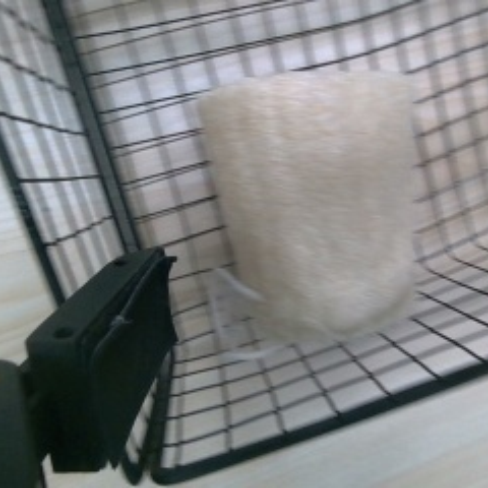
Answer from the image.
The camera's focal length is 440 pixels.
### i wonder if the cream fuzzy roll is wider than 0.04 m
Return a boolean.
true

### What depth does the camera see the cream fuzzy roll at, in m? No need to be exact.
approximately 0.12 m

